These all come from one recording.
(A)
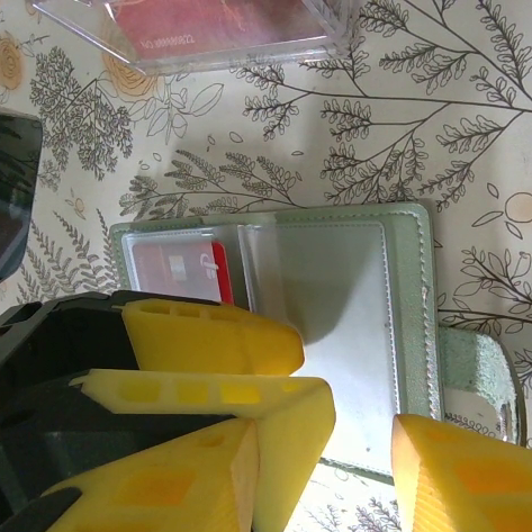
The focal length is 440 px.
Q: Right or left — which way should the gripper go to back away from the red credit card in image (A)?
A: right
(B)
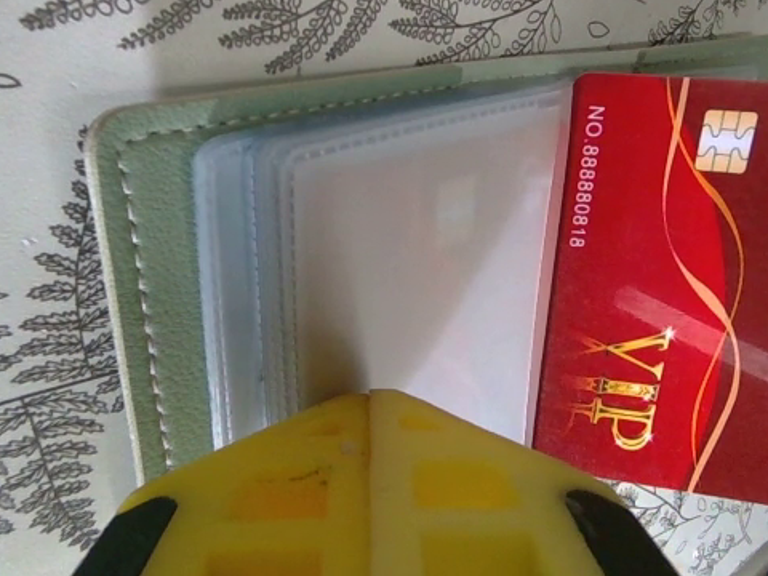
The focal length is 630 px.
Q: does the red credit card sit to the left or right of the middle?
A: right
